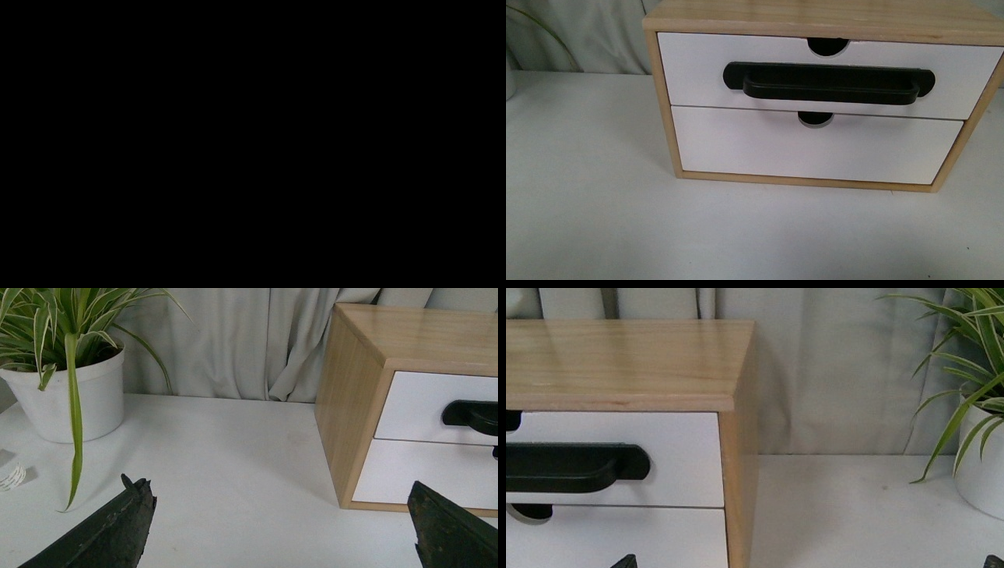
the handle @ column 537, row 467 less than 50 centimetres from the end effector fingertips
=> yes
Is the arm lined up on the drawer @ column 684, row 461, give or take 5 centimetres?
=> no
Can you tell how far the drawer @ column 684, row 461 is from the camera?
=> 30.2 centimetres
